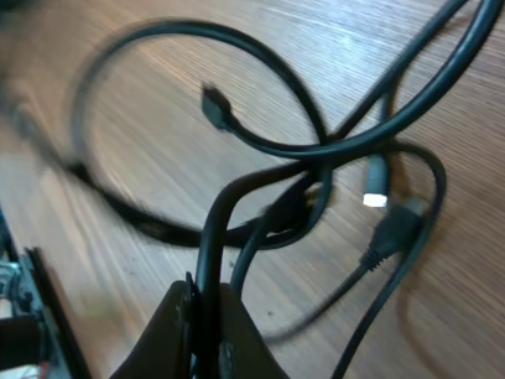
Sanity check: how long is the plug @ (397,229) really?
I make the plug @ (397,229) about 5.4 cm.
